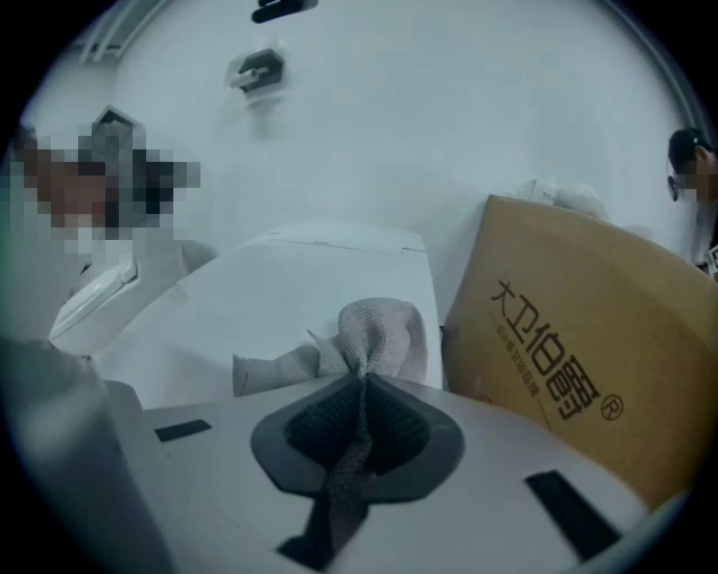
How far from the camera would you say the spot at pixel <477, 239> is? 534 millimeters.
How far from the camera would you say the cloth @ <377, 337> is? 118 millimeters.
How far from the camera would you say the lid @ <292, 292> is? 210 millimeters.
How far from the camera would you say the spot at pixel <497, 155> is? 380 millimeters.
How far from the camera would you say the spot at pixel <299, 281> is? 232 millimeters.
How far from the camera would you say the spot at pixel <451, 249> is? 579 millimeters.
